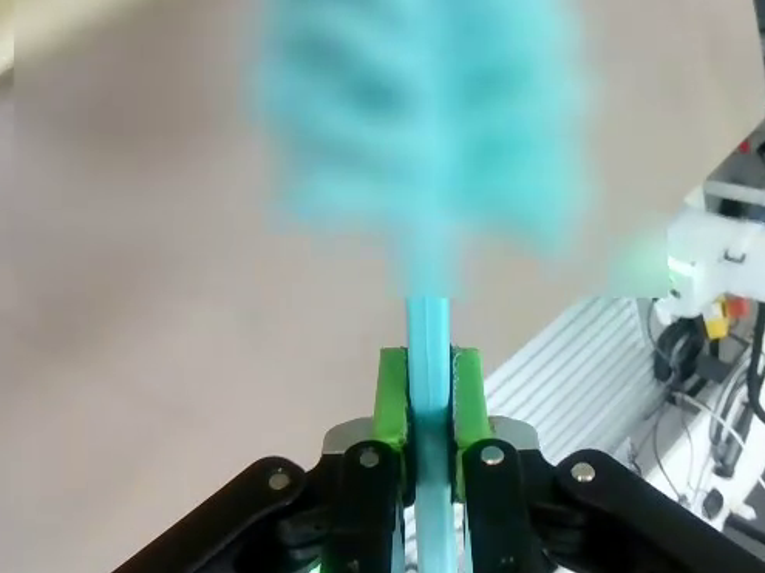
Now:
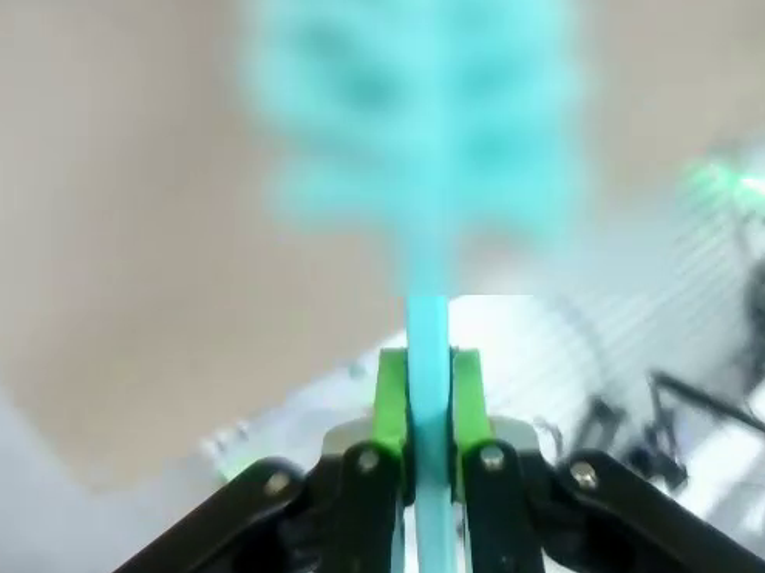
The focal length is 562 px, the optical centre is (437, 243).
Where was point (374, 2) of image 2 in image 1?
moved
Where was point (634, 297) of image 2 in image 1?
[539, 392]
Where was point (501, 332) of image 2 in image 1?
hidden
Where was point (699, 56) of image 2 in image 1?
[605, 182]
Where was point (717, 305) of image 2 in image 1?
[626, 375]
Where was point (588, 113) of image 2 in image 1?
[480, 283]
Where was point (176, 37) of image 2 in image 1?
[20, 308]
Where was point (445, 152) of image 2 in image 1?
moved
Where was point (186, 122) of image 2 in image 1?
[53, 392]
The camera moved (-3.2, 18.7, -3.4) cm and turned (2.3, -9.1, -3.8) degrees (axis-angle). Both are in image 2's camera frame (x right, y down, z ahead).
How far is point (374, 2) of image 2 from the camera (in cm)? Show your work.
In image 1: it moved, so can't triangulate
Depth by eye ≈ 9.4 cm
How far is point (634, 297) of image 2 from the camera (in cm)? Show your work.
In image 1: (539, 392)
Lens distortion: too large to triangulate
Depth by eye ≈ 79.7 cm
